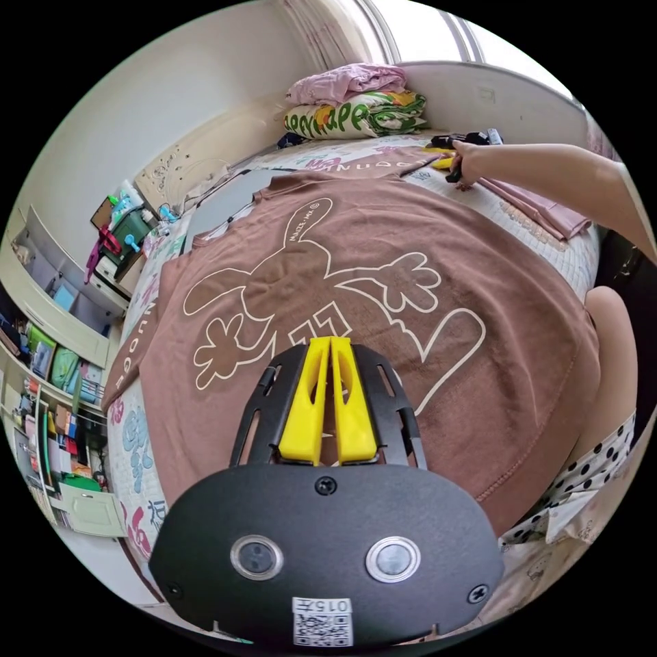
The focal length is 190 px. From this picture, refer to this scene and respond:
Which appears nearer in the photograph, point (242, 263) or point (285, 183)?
point (242, 263)

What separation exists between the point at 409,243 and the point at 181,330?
0.471 meters

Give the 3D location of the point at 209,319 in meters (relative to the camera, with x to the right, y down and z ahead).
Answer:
(-0.229, -0.029, 0.322)

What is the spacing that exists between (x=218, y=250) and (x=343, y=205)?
34.8cm

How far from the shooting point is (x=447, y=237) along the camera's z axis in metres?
0.255

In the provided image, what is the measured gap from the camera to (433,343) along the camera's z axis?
19.7cm

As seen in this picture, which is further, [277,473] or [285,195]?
[285,195]

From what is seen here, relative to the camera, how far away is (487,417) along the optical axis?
0.479ft

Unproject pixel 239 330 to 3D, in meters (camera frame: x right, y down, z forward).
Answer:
(-0.142, -0.007, 0.285)

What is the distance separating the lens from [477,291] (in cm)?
20.4

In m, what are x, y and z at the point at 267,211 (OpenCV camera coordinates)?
(-0.178, -0.354, 0.464)

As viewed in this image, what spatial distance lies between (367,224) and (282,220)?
220mm

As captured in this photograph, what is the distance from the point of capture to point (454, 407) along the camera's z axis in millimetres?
163

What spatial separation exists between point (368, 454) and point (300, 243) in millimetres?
359

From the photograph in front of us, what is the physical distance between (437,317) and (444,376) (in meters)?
0.071

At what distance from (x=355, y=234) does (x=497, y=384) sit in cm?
30.6

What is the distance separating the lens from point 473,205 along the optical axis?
12.06 inches

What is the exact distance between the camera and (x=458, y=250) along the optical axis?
0.239 metres

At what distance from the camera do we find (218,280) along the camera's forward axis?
372 mm

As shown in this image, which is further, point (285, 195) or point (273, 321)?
point (285, 195)

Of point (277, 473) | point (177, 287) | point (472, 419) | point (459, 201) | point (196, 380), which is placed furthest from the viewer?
point (177, 287)

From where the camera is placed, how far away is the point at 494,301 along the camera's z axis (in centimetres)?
19.0

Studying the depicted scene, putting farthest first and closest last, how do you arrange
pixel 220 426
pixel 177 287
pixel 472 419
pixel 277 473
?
pixel 177 287 → pixel 220 426 → pixel 472 419 → pixel 277 473
